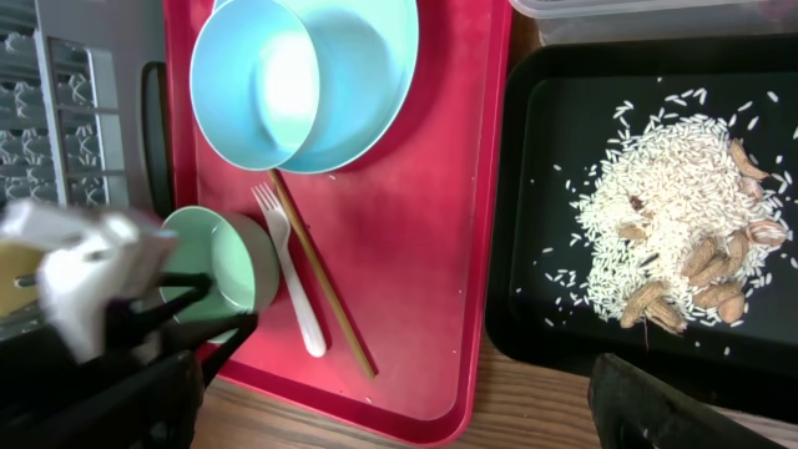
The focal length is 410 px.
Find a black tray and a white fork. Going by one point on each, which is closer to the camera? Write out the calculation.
Black tray: pixel (575, 80), depth ≈ 24.9 cm
White fork: pixel (269, 205), depth ≈ 35.2 cm
Compare the depths: 24.9 < 35.2
Answer: black tray
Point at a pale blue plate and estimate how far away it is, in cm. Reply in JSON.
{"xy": [364, 30], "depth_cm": 29.5}
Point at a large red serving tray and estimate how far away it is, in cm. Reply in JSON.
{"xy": [397, 213], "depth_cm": 31.3}
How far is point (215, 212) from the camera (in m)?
0.33
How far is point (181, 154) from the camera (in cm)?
38.1
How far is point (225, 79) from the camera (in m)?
0.32
